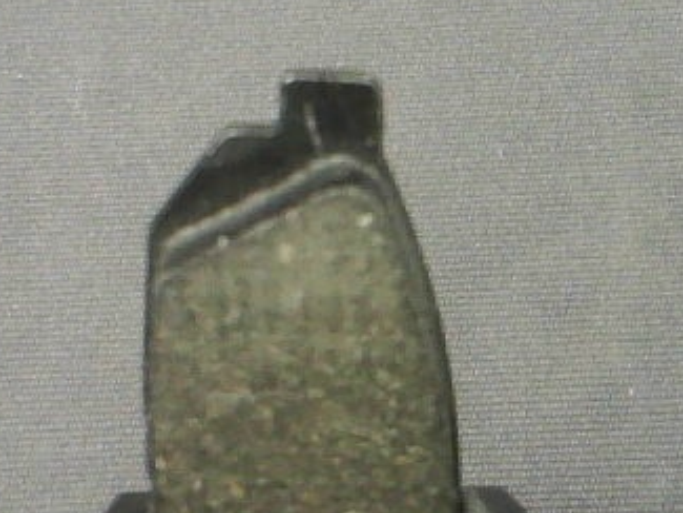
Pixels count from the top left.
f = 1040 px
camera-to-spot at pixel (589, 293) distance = 32.5 cm
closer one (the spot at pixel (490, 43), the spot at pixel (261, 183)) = the spot at pixel (261, 183)
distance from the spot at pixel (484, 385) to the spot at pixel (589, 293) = 4.4 cm
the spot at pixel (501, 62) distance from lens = 34.8 cm
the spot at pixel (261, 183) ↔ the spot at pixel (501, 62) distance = 25.5 cm
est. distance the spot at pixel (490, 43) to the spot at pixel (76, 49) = 13.8 cm
